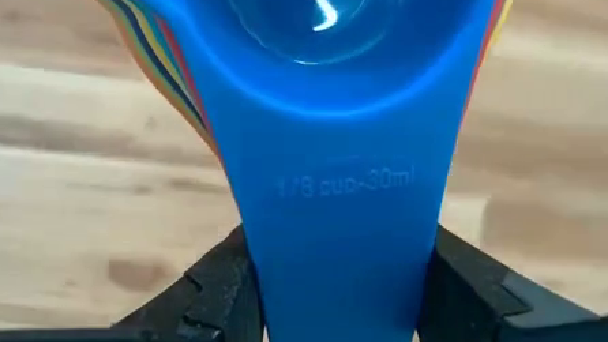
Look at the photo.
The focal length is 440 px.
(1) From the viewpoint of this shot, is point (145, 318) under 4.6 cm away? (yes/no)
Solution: no
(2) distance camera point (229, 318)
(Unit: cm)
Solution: 6.3 cm
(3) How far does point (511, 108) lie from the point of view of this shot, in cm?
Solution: 26.5 cm
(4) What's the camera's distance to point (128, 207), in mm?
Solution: 242 mm
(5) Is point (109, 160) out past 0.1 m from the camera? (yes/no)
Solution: yes
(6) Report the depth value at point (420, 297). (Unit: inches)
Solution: 3.5 in
